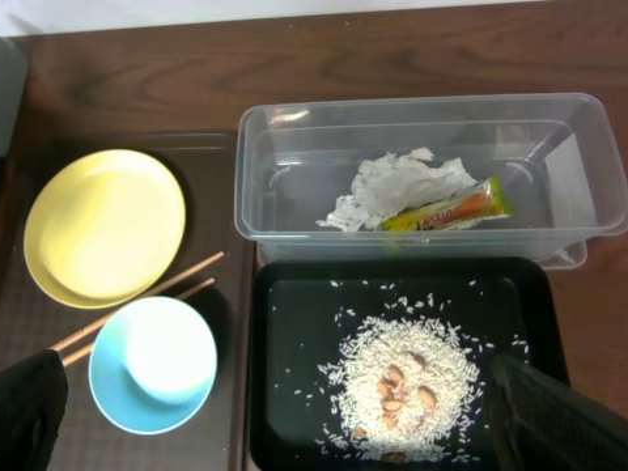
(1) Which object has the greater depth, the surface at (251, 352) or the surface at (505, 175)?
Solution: surface at (505, 175)
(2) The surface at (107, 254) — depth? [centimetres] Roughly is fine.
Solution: 45
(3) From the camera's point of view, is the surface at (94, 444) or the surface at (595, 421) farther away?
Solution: surface at (94, 444)
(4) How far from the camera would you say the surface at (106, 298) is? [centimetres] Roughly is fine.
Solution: 43
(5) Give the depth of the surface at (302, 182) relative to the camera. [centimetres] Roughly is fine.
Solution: 48
